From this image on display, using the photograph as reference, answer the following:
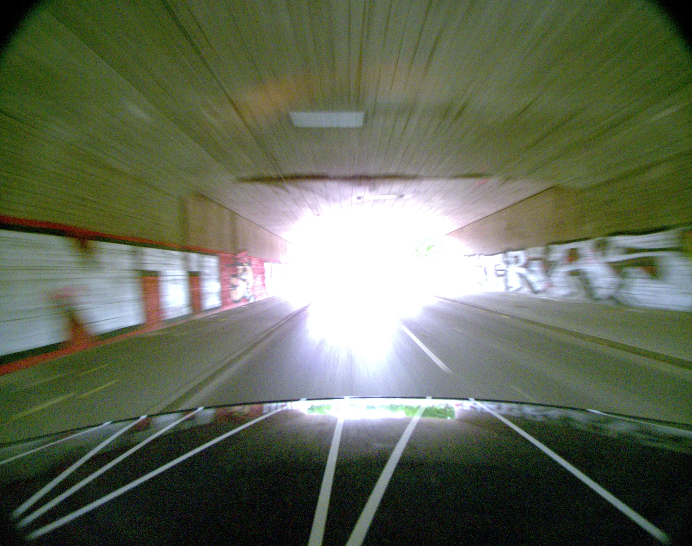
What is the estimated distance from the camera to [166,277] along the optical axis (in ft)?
24.2

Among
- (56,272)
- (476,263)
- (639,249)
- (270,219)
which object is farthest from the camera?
(476,263)

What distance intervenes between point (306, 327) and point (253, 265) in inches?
305

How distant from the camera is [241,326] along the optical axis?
25.9ft

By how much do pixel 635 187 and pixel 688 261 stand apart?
2.49 meters

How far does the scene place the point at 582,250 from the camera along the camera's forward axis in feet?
28.9

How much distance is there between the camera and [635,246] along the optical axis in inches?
283

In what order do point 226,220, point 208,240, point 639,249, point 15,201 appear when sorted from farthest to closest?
1. point 226,220
2. point 208,240
3. point 639,249
4. point 15,201

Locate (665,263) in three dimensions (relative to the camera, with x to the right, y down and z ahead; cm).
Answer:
(849, -32, 648)

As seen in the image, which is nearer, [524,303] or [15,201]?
[15,201]

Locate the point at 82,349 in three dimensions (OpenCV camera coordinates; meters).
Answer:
(-5.42, 1.51, 4.97)

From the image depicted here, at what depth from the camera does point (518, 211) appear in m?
12.1

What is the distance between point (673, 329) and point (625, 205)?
3923mm

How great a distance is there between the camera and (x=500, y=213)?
44.4 feet

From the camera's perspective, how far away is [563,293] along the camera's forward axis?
9717 millimetres

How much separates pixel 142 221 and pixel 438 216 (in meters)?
13.1

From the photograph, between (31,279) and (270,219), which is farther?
(270,219)

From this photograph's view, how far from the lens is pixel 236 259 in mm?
11899

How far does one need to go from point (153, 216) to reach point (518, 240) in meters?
15.0

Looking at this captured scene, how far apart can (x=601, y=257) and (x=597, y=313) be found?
203 cm

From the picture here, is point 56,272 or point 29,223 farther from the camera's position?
point 56,272

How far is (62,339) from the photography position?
15.2 ft

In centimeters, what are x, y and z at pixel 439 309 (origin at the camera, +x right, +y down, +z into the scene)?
(388, 144, 1023)
